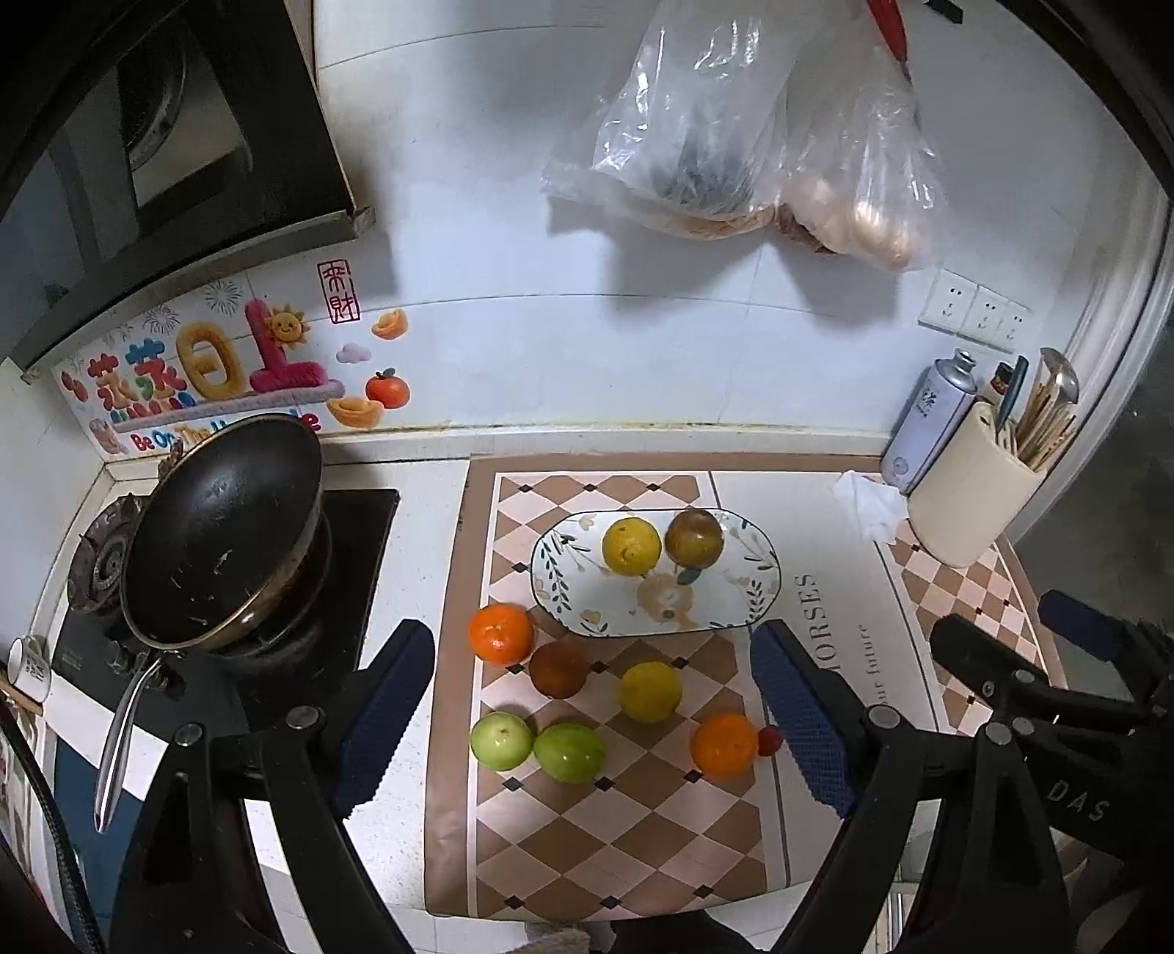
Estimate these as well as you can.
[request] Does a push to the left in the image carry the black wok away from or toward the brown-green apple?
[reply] away from
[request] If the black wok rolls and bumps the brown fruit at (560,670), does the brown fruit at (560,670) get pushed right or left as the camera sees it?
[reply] right
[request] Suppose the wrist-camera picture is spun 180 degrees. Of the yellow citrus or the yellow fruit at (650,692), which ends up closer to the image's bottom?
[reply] the yellow citrus
